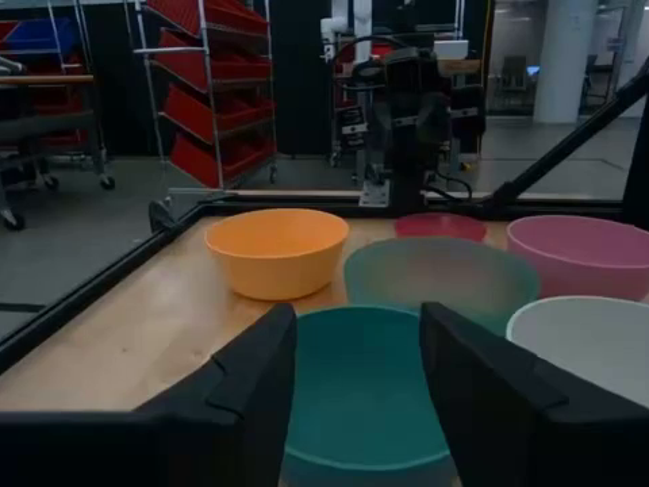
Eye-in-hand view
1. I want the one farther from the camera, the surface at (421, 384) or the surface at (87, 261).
For the surface at (421, 384) versus the surface at (87, 261), the deeper object is the surface at (87, 261).
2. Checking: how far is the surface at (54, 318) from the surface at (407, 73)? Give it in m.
The vector from the surface at (54, 318) to the surface at (407, 73) has a length of 0.496 metres.
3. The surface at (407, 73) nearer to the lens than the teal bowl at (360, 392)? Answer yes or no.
no
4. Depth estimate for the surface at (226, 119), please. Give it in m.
The surface at (226, 119) sits 3.181 metres from the camera.
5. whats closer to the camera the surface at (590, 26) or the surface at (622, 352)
Of the two, the surface at (590, 26) and the surface at (622, 352), the one nearest the camera is the surface at (622, 352).
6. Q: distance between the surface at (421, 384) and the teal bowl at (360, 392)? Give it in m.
The estimated distance from the teal bowl at (360, 392) to the surface at (421, 384) is 0.044 metres.
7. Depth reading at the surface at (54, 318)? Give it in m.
The surface at (54, 318) appears at a camera distance of 0.445 metres.
